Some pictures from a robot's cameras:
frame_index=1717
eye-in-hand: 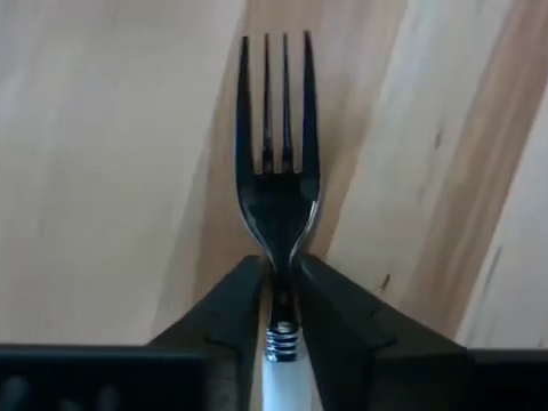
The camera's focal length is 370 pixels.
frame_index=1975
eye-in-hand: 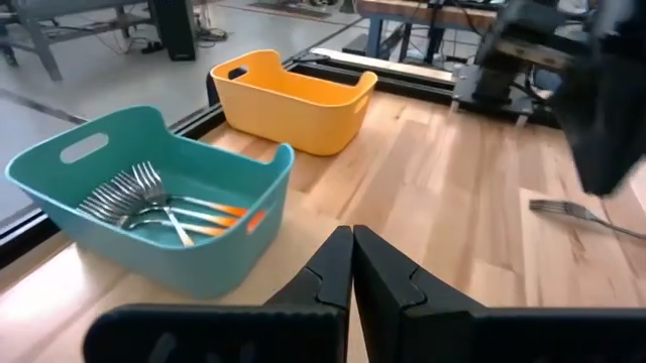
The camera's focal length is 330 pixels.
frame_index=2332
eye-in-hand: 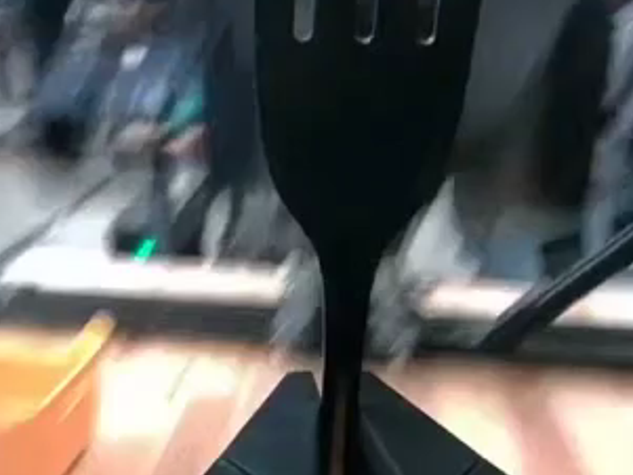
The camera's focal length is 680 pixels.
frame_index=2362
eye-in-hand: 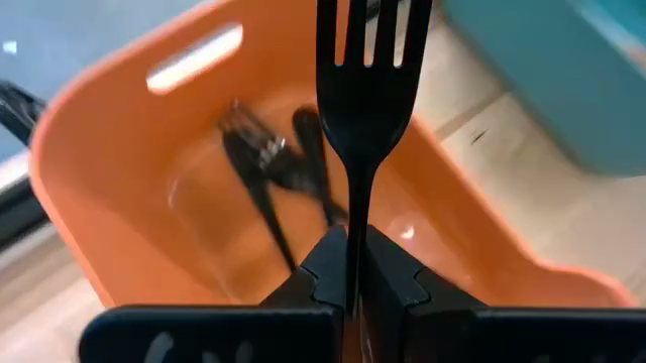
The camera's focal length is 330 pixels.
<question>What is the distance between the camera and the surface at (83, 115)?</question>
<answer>126 mm</answer>
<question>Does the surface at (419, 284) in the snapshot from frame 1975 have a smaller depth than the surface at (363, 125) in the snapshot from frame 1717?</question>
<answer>yes</answer>
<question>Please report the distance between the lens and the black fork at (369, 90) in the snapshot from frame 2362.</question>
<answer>82 mm</answer>
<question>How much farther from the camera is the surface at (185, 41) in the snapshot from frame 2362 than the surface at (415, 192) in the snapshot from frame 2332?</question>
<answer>41 mm</answer>
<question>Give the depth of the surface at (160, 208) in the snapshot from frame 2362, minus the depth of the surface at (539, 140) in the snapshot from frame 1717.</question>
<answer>70 mm</answer>
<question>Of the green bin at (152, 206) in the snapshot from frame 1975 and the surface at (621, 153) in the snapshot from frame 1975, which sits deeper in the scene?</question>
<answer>the green bin at (152, 206) in the snapshot from frame 1975</answer>
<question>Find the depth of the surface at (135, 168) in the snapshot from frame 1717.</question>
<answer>98 mm</answer>
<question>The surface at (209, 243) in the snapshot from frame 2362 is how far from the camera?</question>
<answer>174 mm</answer>
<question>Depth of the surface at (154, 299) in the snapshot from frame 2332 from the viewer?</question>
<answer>684 mm</answer>
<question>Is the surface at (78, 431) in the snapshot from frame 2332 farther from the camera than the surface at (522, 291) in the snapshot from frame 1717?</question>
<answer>yes</answer>
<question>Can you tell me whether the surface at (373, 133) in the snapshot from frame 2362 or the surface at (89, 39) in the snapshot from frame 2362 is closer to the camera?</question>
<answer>the surface at (373, 133) in the snapshot from frame 2362</answer>
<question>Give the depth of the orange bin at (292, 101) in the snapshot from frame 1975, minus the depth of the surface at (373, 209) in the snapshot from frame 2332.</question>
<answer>284 mm</answer>
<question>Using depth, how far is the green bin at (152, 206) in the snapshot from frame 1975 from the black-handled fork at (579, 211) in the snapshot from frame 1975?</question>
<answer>456 mm</answer>
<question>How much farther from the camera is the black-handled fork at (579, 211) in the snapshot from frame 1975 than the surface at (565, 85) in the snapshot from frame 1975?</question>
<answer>135 mm</answer>
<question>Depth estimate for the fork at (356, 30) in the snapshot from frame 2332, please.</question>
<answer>87 mm</answer>
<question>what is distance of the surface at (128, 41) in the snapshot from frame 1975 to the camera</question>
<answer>3464 mm</answer>
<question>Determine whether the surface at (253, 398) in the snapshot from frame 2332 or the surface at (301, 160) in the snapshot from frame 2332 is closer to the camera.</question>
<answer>the surface at (301, 160) in the snapshot from frame 2332</answer>
